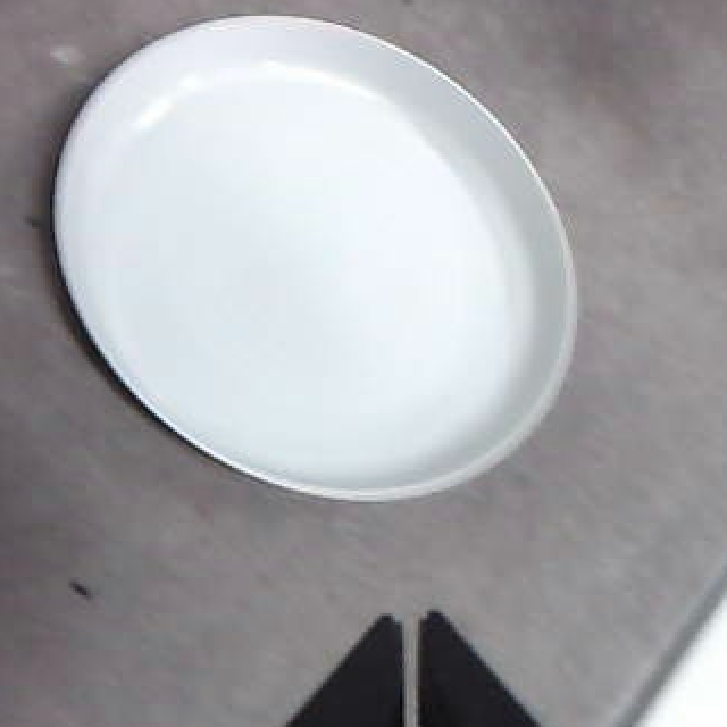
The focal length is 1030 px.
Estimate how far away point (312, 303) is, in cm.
36.5
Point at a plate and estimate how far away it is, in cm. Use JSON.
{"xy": [316, 260], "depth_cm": 37.2}
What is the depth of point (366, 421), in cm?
35.6
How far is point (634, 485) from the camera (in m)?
0.393
